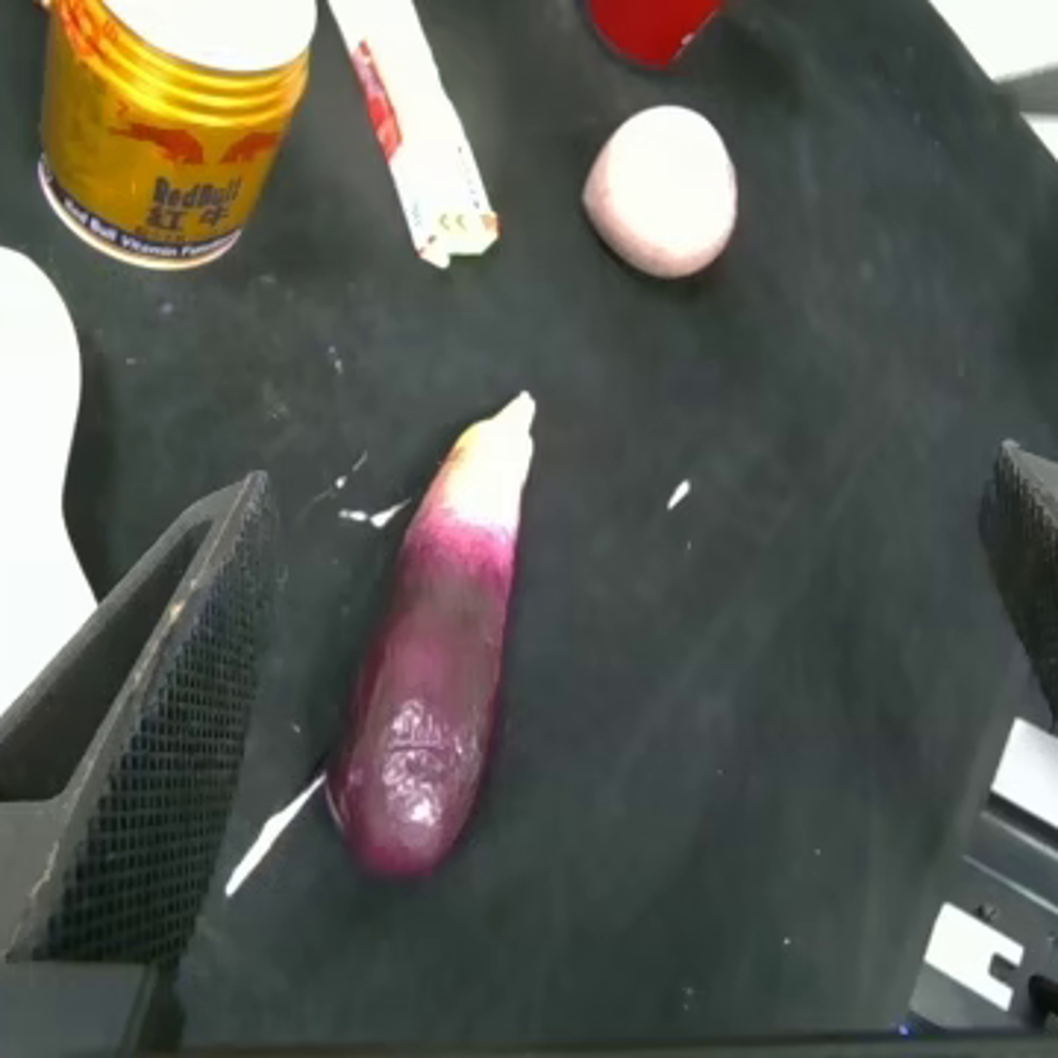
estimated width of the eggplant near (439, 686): 3.4 cm
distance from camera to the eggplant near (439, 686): 25.9 cm
